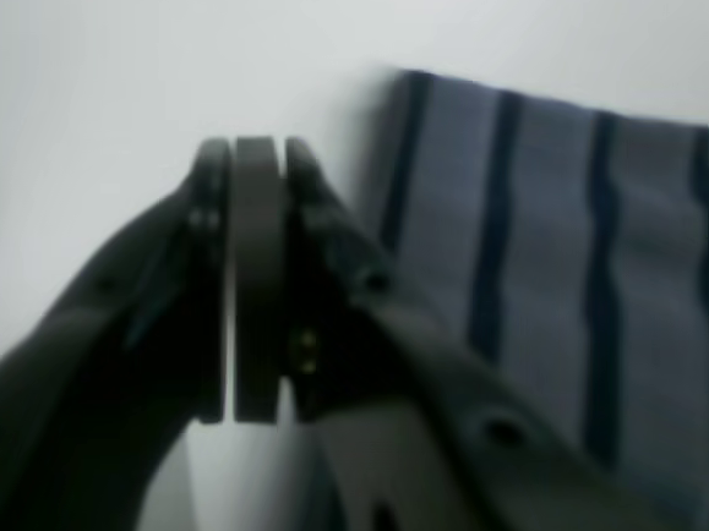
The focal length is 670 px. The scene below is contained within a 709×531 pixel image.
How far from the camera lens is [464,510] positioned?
6.2 centimetres

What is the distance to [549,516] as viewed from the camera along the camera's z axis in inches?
2.31

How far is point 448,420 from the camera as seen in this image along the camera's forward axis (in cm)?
6.7

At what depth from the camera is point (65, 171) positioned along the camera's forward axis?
0.635 ft

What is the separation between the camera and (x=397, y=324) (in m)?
0.079

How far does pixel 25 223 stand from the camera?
0.187 metres

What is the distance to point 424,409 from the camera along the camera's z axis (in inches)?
2.73

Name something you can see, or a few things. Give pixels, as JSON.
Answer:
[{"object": "striped t-shirt", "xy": [678, 257]}]
